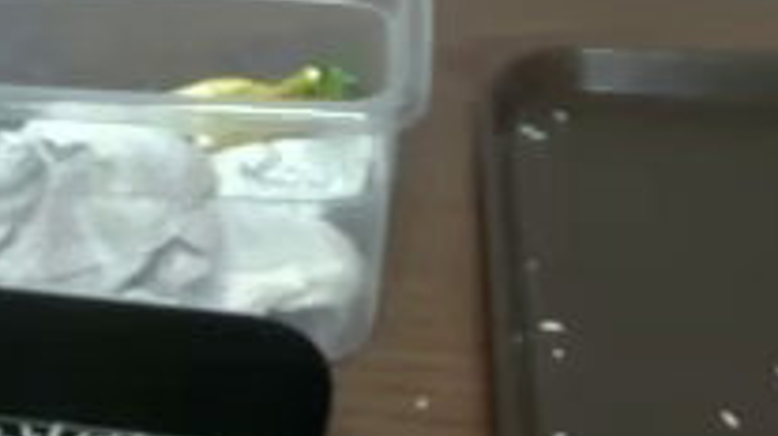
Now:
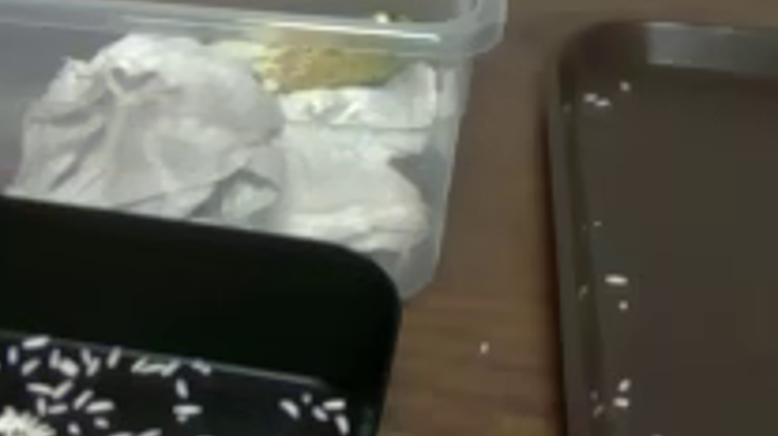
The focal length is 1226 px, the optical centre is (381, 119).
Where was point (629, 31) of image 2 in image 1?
[565, 58]
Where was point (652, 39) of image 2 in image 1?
[587, 65]
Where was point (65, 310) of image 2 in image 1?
[4, 390]
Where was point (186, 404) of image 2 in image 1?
out of view
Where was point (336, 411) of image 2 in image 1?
out of view
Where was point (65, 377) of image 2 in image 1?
out of view
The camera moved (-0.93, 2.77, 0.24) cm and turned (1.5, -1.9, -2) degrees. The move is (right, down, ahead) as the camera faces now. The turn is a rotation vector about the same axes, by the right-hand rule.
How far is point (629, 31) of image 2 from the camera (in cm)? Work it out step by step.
Match in image 1: (565, 58)
Lens distortion: small
With the camera's turn undone = (565, 58) rotated by (-1.5, 1.9, 2) degrees = (608, 97)
Shift in y = 97 - 31 = 66 px
Pixels from centre = 97 - 119 = -22 px
Depth = (focal length * move down - pixels from centre * move ahead) / shift = (1226 * 2.77 - (-22) * 0.24) / 66 = (3396.02 - (-5.28)) / 66 = 3401.3 / 66 = 51.5 cm
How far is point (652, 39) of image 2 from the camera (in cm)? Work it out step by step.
Match in image 1: (587, 65)
Lens distortion: small
With the camera's turn undone = (587, 65) rotated by (-1.5, 1.9, 2) degrees = (630, 105)
Shift in y = 105 - 39 = 66 px
Pixels from centre = 105 - 119 = -14 px
Depth = (focal length * move down - pixels from centre * move ahead) / shift = (1226 * 2.77 - (-14) * 0.24) / 66 = (3396.02 - (-3.36)) / 66 = 3399.38 / 66 = 51.5 cm
